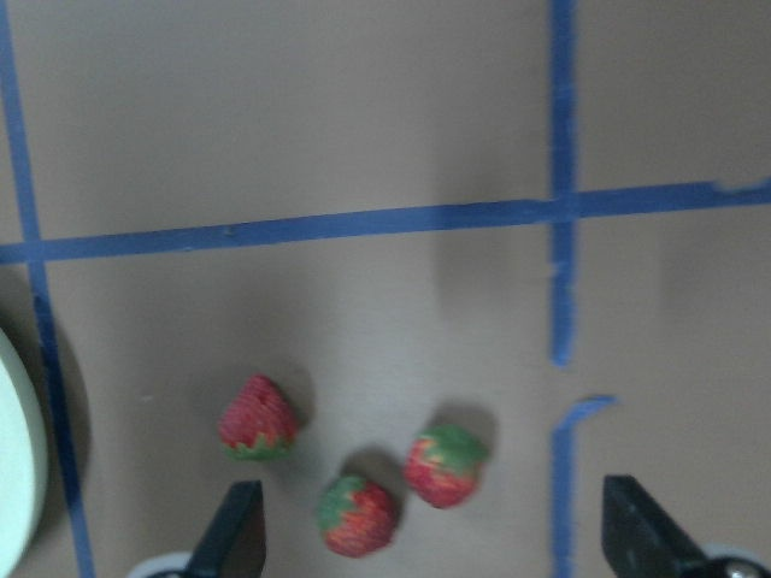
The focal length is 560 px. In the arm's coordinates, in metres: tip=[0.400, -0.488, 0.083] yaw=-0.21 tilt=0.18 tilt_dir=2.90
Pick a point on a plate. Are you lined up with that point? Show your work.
Plate: at (22, 432)
Going straight down, the gripper lands at: (452, 406)
Error right in the image ≈ -0.208 m
Error up in the image ≈ -0.019 m
Image right, in the arm's axes = (cos(yaw), sin(yaw)) = (cos(-0.21), sin(-0.21)) = (0.978, -0.208)
Image up, in the arm's axes = (-sin(yaw), cos(yaw)) = (0.208, 0.978)
Move = error right × image right + error up × image up = -0.208 × (0.978, -0.208) + (-0.019) × (0.208, 0.978) = (-0.207, 0.025) m
Target = tip + move = (0.400, -0.488) + (-0.207, 0.025) = (0.193, -0.463) m
Length of the move = √((-0.207)² + 0.025²) = 0.209 m
Lined up (within 0.02 m)? 0.209 ≥ 0.02, so no
